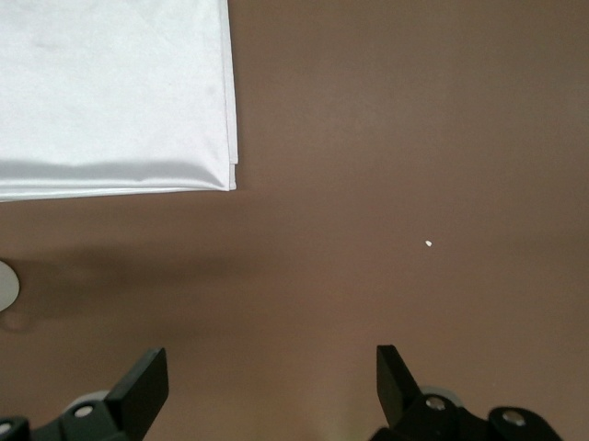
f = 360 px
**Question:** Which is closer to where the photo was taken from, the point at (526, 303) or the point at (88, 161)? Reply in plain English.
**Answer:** The point at (88, 161) is nearer the lens.

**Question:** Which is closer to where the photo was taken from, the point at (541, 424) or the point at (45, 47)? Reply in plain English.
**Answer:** The point at (541, 424) is nearer the lens.

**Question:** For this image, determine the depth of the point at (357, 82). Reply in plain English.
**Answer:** Looks like 521 millimetres.

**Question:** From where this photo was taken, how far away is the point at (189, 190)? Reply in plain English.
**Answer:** I'd estimate 535 millimetres.

